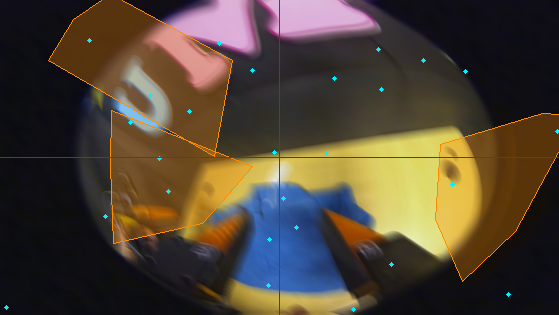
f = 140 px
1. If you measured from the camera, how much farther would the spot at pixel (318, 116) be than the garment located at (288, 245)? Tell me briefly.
It's 0.044m farther away.
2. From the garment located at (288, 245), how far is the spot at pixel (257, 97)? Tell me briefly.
Around 0.375m, point to point.
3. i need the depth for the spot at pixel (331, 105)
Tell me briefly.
0.267m, roughly.
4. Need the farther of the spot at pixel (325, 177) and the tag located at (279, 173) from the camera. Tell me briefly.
My answer is the tag located at (279, 173).
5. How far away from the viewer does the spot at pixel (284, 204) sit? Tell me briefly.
Roughly 0.332m.
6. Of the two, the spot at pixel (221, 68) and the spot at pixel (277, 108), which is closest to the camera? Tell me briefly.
Pretty sure it's the spot at pixel (221, 68).
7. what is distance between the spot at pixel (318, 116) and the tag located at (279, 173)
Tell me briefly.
Best guess: 0.213m.
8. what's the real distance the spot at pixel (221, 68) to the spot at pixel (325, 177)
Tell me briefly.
0.357m
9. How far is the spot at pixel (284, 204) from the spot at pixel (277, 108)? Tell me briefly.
That's roughly 0.261m.
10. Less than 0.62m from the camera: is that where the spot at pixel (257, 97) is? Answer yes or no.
Yes.
